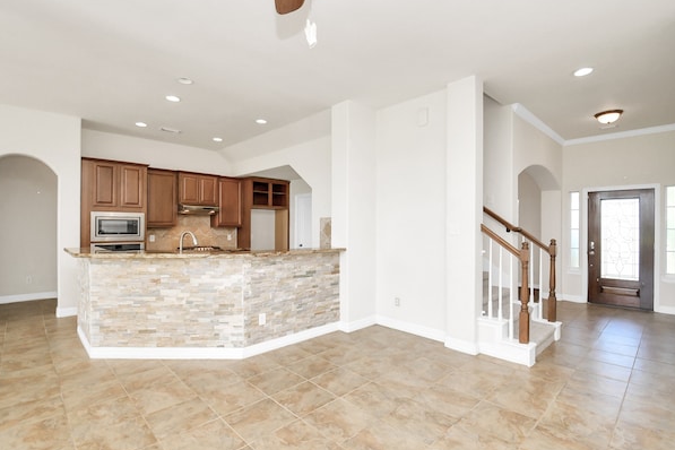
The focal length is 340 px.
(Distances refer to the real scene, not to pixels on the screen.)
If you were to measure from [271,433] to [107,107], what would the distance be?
178 inches

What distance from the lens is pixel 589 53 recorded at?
3075mm

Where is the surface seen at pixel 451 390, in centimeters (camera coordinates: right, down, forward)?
(92, 134, 276)

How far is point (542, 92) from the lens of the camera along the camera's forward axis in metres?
3.95

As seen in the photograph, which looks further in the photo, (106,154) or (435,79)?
(106,154)

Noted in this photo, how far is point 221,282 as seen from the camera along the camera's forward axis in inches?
133

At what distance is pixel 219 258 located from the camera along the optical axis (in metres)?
3.35

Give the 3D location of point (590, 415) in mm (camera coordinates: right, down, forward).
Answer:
(1782, 1342, 2411)

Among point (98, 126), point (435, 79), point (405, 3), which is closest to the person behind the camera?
point (405, 3)

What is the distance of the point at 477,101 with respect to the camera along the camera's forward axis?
355cm

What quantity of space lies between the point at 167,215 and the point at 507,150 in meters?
5.58

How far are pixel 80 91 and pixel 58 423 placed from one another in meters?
3.50

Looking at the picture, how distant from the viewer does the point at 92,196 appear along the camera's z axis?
202 inches

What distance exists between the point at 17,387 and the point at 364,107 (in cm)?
442

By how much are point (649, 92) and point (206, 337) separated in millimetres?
5584

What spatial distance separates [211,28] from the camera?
2.70 metres

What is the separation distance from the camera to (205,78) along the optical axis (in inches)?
143

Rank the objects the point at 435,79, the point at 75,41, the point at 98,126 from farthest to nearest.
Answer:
the point at 98,126 > the point at 435,79 > the point at 75,41

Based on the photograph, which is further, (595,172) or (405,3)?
(595,172)

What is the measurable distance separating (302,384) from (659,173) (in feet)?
20.5

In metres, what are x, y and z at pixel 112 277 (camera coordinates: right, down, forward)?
(-2.21, 0.52, 3.33)

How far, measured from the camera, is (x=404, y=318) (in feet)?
14.1

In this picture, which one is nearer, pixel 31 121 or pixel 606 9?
pixel 606 9
